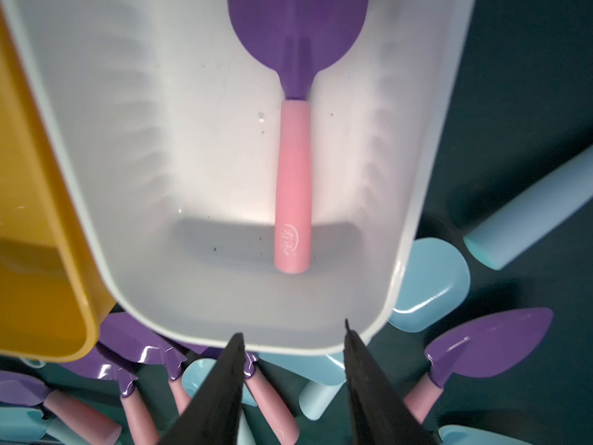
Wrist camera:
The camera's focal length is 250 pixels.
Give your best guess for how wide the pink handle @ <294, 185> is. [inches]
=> 0.9 in
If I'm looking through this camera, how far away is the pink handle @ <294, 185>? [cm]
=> 15.2 cm
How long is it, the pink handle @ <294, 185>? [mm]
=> 99 mm
